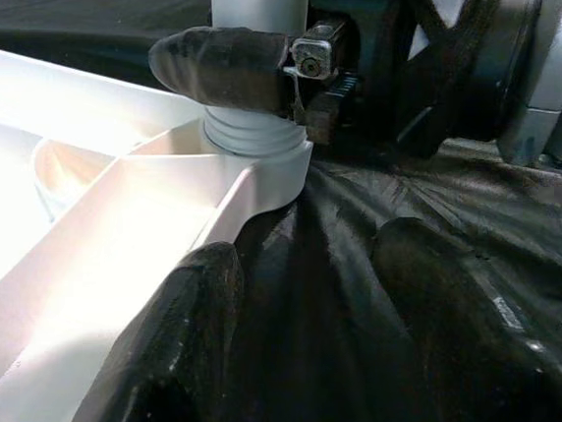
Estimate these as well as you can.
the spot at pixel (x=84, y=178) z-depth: 18 centimetres
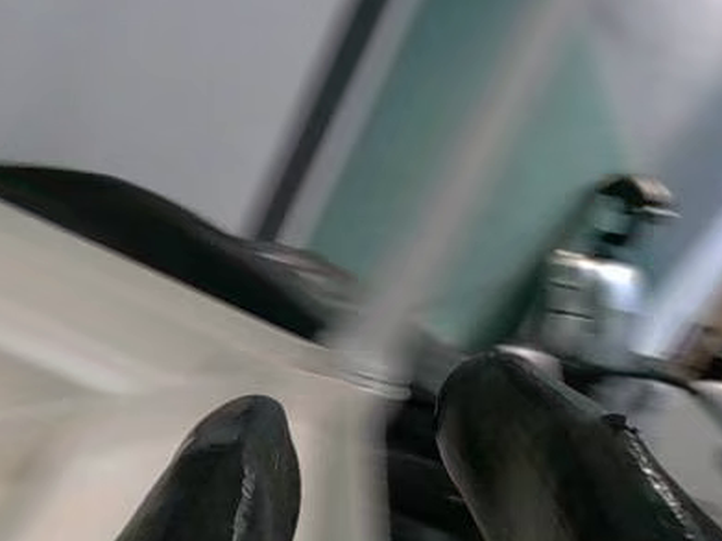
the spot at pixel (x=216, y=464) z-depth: 7 centimetres
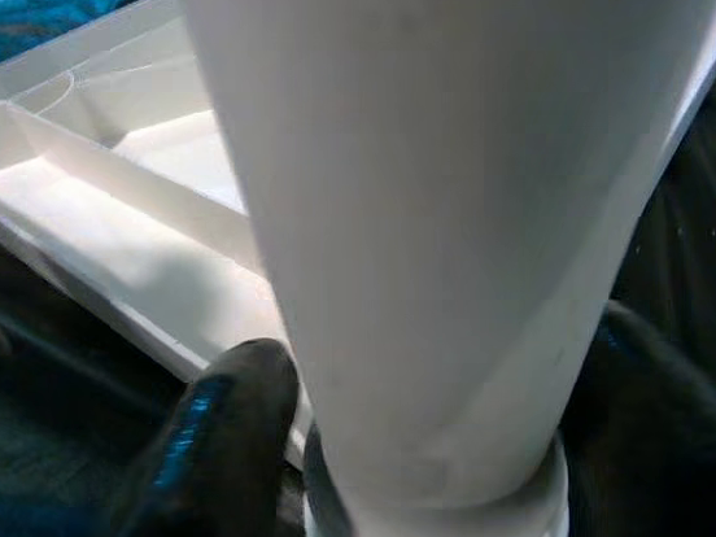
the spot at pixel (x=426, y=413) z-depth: 6 centimetres
